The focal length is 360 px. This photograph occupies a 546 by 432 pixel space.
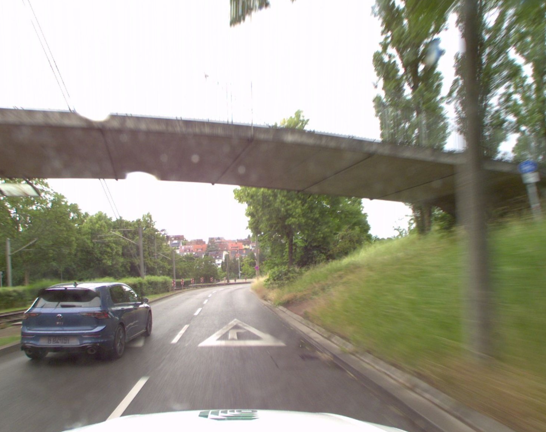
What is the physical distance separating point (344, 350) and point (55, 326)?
16.3 ft

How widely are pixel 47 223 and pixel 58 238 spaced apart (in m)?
2.78

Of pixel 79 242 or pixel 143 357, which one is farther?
pixel 79 242

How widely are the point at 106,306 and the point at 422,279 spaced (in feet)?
20.7

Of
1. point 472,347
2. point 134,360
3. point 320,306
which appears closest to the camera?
point 472,347

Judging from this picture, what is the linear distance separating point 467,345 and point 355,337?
2882 mm

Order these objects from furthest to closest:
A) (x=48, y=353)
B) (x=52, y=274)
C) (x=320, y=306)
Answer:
(x=52, y=274) > (x=320, y=306) > (x=48, y=353)

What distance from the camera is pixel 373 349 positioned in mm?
5836

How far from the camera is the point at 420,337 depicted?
5153mm

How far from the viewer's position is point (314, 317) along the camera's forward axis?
8.47 meters

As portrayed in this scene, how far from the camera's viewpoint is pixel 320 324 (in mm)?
8775

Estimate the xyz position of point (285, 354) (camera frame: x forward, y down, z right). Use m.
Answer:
(7.04, 2.75, 0.22)

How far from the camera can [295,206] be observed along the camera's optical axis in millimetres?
20286

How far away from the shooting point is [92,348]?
5.10 m

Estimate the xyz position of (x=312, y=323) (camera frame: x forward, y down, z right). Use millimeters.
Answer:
(9547, 2839, 1009)

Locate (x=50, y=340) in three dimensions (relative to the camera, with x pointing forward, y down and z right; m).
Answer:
(4.85, 1.83, -3.39)

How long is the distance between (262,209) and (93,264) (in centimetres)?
4385

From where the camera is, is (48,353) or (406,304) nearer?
(48,353)

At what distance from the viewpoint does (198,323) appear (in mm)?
11378

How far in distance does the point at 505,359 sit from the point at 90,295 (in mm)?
5597

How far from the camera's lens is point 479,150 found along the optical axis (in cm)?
446

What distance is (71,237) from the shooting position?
1842 inches

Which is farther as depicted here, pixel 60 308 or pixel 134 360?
pixel 134 360
